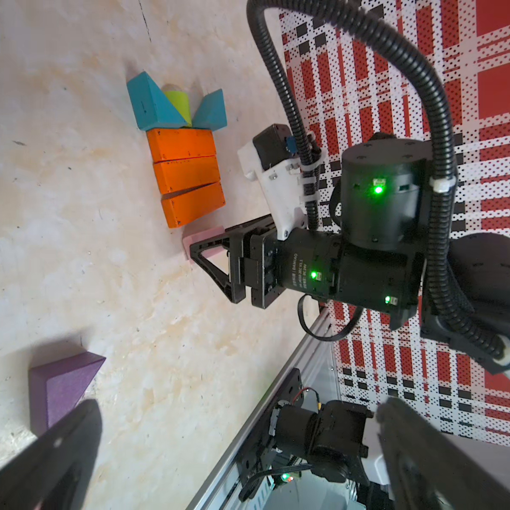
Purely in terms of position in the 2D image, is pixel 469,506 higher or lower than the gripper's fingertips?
Lower

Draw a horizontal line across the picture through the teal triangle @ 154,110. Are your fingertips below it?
Yes

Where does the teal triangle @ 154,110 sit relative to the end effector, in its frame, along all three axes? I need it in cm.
Left: 7.7 cm; up: 7.8 cm; forward: 22.4 cm

